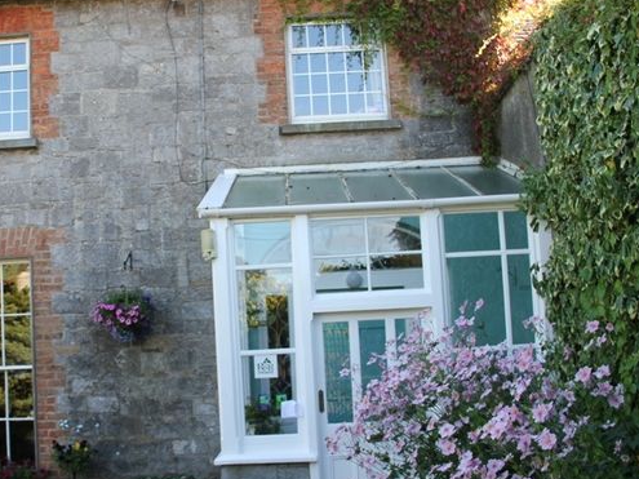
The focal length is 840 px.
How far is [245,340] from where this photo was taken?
8077 millimetres

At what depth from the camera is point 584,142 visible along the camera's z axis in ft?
21.1

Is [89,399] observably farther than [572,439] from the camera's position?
Yes

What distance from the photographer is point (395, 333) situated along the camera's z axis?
325 inches

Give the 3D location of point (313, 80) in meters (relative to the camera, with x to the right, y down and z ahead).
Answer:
(-0.08, -1.78, 9.61)

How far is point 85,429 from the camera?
8890 millimetres

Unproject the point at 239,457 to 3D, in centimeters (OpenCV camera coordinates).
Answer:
(-74, 203, 774)

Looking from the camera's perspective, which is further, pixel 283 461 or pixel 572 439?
pixel 283 461

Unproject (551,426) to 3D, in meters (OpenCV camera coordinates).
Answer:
(1.31, 1.06, 4.88)

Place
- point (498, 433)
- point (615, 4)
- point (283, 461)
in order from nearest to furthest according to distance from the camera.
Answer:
1. point (498, 433)
2. point (615, 4)
3. point (283, 461)

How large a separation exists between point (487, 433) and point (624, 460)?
0.98 m

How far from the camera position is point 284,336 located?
8151 millimetres

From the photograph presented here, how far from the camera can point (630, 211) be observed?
19.3ft

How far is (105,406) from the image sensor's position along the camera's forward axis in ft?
29.3

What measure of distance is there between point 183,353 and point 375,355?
330 cm

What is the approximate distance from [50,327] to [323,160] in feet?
11.5

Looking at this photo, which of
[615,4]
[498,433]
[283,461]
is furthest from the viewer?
[283,461]

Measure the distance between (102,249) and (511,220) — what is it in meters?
4.32

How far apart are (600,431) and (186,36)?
20.8 feet

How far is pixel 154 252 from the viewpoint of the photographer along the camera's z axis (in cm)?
913

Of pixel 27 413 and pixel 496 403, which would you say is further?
pixel 27 413

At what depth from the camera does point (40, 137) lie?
30.5 ft

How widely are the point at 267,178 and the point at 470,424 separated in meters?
4.60
